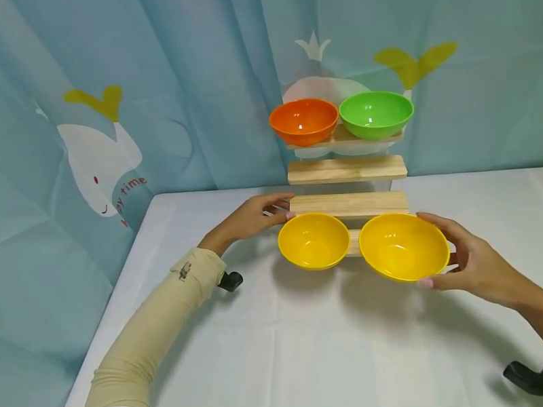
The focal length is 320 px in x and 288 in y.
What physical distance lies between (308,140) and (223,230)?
218 millimetres

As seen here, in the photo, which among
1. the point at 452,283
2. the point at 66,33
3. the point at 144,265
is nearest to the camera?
the point at 452,283

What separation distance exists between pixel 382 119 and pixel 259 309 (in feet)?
1.348

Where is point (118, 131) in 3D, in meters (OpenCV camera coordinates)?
(-0.324, -0.170, 0.669)

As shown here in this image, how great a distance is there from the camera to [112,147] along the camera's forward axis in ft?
2.211

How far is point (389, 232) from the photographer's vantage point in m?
0.464

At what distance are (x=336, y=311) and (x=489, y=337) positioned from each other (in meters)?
0.214

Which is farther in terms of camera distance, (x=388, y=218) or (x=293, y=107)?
(x=293, y=107)

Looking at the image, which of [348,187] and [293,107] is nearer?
[293,107]

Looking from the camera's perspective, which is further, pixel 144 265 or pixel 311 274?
pixel 144 265

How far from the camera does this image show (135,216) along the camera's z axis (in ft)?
2.661

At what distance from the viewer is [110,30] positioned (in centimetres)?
48.0

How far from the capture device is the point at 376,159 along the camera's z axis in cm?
57.2

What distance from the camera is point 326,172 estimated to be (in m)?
0.567

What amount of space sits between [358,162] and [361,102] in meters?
0.112

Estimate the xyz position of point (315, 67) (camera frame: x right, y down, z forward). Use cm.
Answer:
(7.1, -24.2, 51.1)

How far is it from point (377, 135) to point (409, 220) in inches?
6.49

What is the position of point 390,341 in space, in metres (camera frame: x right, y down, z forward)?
(0.178, 0.229, 0.496)

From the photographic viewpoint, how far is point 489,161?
0.679 m

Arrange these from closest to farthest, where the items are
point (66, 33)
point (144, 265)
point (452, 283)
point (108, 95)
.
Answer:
point (452, 283)
point (66, 33)
point (108, 95)
point (144, 265)

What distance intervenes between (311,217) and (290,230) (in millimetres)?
43

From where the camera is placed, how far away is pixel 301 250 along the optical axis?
1.801 ft

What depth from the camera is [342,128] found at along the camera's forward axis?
1.809 ft
